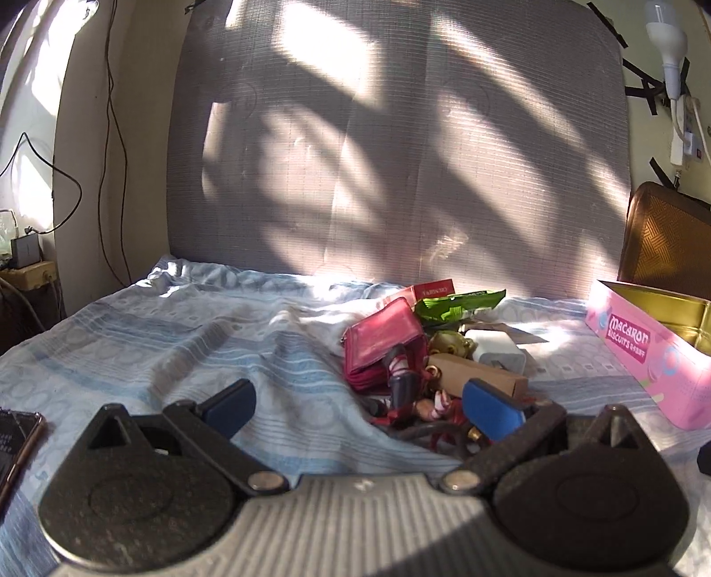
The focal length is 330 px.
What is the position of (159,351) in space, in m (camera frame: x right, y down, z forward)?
(-0.197, 0.045, 0.275)

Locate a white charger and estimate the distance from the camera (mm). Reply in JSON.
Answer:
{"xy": [498, 349], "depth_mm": 283}

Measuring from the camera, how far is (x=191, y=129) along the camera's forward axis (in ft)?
1.44

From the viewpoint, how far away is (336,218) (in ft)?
1.57

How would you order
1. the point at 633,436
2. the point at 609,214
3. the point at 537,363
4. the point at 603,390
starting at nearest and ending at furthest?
the point at 633,436
the point at 603,390
the point at 537,363
the point at 609,214

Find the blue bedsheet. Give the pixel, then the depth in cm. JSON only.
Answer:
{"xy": [178, 337], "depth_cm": 30.6}

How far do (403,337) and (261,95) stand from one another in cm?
42.9

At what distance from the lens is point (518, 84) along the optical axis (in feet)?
1.22

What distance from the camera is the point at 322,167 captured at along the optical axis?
45.4 cm

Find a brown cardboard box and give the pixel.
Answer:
(480, 375)

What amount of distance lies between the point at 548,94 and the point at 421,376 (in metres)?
0.47

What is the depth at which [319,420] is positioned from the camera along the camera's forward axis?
0.714ft

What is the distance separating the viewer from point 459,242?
0.47 metres

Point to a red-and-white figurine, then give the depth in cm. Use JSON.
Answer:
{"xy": [405, 382], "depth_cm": 20.5}

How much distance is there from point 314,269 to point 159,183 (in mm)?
323

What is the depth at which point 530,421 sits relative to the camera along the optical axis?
0.270 feet

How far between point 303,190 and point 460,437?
409 mm

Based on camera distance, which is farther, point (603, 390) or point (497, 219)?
point (497, 219)

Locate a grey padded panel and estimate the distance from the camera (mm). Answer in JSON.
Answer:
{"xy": [400, 156], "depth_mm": 436}

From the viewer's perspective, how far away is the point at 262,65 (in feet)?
1.31

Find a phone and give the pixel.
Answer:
[18, 440]

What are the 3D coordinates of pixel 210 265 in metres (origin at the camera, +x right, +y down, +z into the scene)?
(-0.255, -0.066, 0.508)

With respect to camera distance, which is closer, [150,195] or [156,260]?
[150,195]
